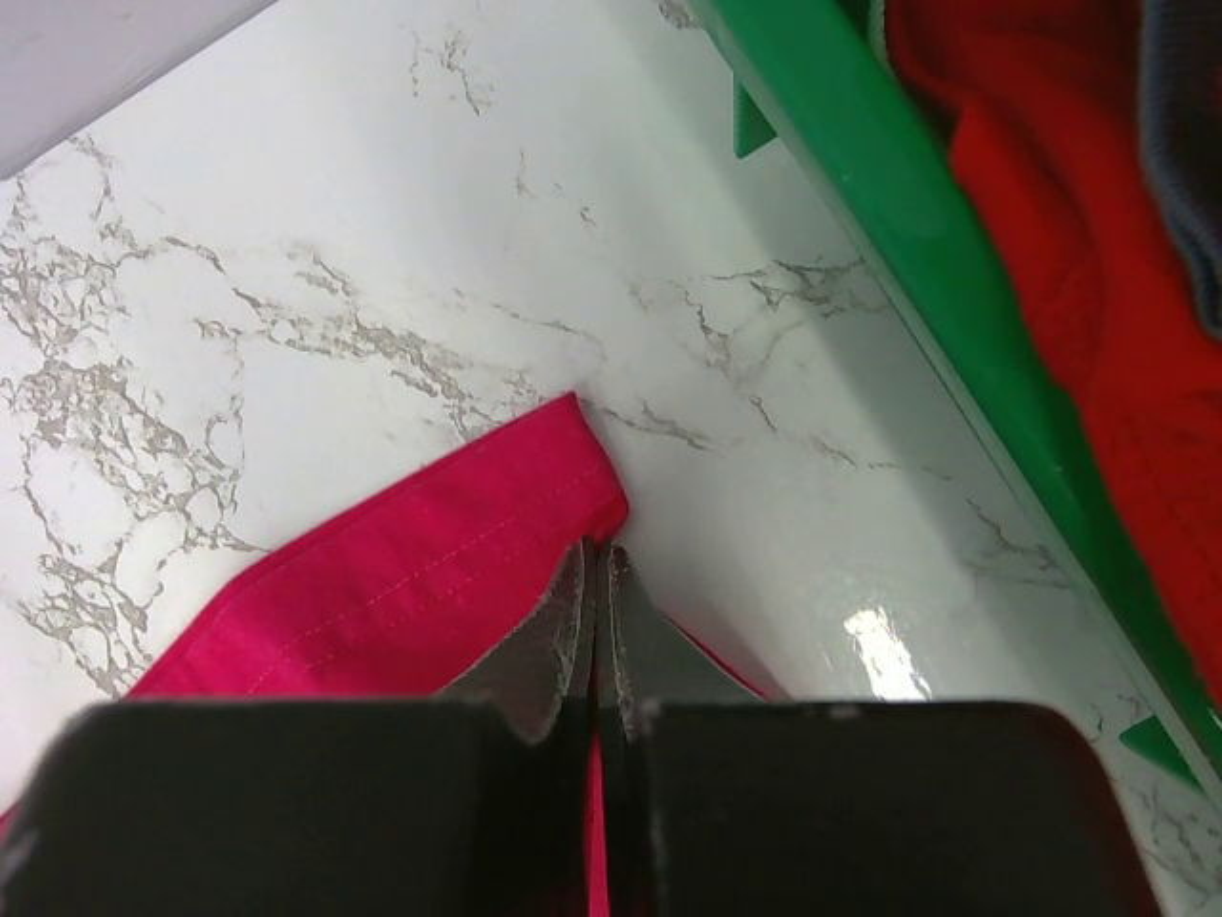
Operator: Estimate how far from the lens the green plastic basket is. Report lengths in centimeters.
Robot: 8.8 cm
